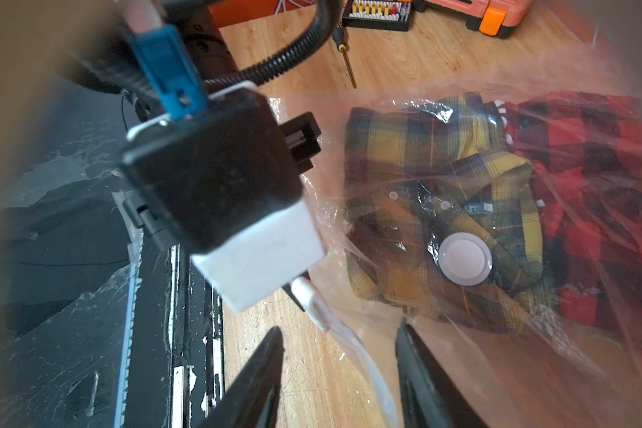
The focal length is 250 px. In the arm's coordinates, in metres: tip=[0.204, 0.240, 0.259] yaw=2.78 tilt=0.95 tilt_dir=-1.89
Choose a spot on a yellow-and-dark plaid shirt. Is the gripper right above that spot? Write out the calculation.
Yellow-and-dark plaid shirt: pixel (410, 151)
Going straight down, the gripper lands at: (353, 341)
Offset right in the picture ~ 0.097 m
Offset up in the picture ~ 0.250 m
Picture right, in the arm's axes = (cos(yaw), sin(yaw)) = (cos(2.78), sin(2.78)) = (-0.935, 0.354)
Picture up, in the arm's axes = (-sin(yaw), cos(yaw)) = (-0.354, -0.935)
Move = offset right * picture right + offset up * picture up = 0.097 * (-0.935, 0.354) + 0.250 * (-0.354, -0.935) = (-0.179, -0.199) m
Goal = tip + move = (0.204, 0.240) + (-0.179, -0.199) = (0.025, 0.041) m
Distance to move = sqrt((-0.179)**2 + (-0.199)**2) = 0.268 m
Lined up (within 0.02 m)? 0.268 >= 0.02, so no
